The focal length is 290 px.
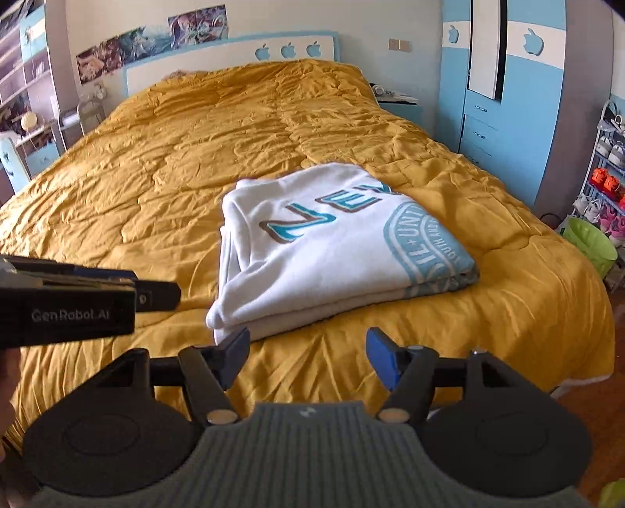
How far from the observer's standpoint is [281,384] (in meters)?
0.21

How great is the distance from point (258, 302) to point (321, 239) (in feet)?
0.34

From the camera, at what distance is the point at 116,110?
131.3cm

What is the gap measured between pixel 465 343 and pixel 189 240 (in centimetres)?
35.6

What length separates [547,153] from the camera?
967 millimetres

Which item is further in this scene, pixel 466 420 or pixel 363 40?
pixel 363 40

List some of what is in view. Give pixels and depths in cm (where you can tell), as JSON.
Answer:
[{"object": "quilt", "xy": [188, 164], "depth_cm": 62.6}, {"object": "green bin", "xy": [590, 246]}]

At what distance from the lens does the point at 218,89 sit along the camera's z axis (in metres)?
1.37

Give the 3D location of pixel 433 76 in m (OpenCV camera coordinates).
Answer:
(0.931, -1.418, 1.728)

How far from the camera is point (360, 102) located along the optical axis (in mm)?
1179

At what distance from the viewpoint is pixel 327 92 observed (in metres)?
1.32

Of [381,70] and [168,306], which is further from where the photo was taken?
[381,70]

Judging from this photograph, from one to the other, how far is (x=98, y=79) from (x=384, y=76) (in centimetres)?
213.5

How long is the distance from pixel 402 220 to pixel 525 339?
0.594 ft

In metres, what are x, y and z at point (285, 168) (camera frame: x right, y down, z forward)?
(-0.049, -0.194, 0.570)

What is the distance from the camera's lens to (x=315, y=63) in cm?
146.0

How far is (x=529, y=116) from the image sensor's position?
1001mm
